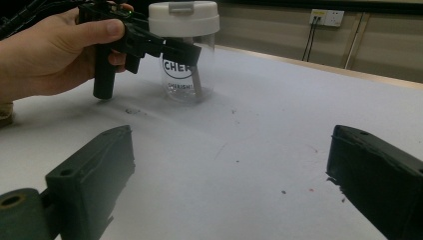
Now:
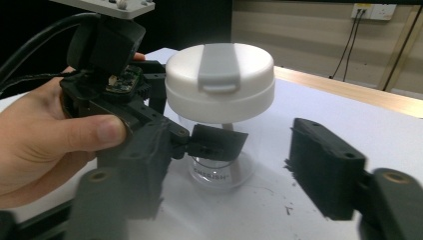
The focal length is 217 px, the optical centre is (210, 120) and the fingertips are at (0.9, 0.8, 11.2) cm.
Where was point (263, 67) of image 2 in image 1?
[211, 5]
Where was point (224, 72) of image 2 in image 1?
[186, 3]
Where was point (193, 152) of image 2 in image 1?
[165, 51]
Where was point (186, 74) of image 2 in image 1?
[161, 6]
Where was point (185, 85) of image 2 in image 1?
[162, 12]
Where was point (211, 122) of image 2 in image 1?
[176, 37]
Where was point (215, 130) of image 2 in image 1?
[179, 41]
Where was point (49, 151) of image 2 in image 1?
[73, 42]
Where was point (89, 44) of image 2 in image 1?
out of view
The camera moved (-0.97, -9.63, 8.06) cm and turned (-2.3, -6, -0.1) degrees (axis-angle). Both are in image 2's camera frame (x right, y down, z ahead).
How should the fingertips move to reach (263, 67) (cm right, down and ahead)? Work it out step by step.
Same point in image 1: (211, 5)
Lens distortion: small
With the camera's turn undone = (211, 5) rotated by (2.3, 6, 0.1) degrees = (234, -7)
Parallax in y = -7 - 67 = -74 px
Pixels from centre = -7 - 120 = -127 px
Depth = (focal length * move down - pixels from centre * move ahead) / parallax = (217 * (-9.63) - (-127) * 8.06) / (-74) = (-2089.71 - (-1023.62)) / (-74) = -1066.09 / (-74) = 14.4 cm
Right of the camera = (x - centre x) * depth / focal length = (263 - 210) * 14.4 / 217 = 3.5 cm
Down from the camera = (y - centre y) * depth / focal length = (67 - 120) * 14.4 / 217 = -3.5 cm
Offset = (right, down, depth) - fingertips = (3.5, -3.5, 14.4) - (0.9, 0.8, 11.2) = (2.6, -4.3, 3.2) cm
Would the fingertips close on that exact spot? no
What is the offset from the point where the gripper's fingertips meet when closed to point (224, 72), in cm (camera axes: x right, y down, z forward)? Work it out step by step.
Same point in image 1: (186, 3)
Lens distortion: small
With the camera's turn undone = (186, 3) rotated by (2.3, 6, 0.1) degrees = (209, -8)
Parallax in y = -8 - 72 = -80 px
Pixels from centre = -8 - 120 = -128 px
Depth = (focal length * move down - pixels from centre * move ahead) / parallax = (217 * (-9.63) - (-128) * 8.06) / (-80) = (-2089.71 - (-1031.68)) / (-80) = -1058.03 / (-80) = 13.2 cm
Right of the camera = (x - centre x) * depth / focal length = (224 - 210) * 13.2 / 217 = 0.9 cm
Down from the camera = (y - centre y) * depth / focal length = (72 - 120) * 13.2 / 217 = -2.9 cm
Offset = (right, down, depth) - fingertips = (0.9, -2.9, 13.2) - (0.9, 0.8, 11.2) = (0.0, -3.7, 2.0) cm
Would the fingertips close on that exact spot? no
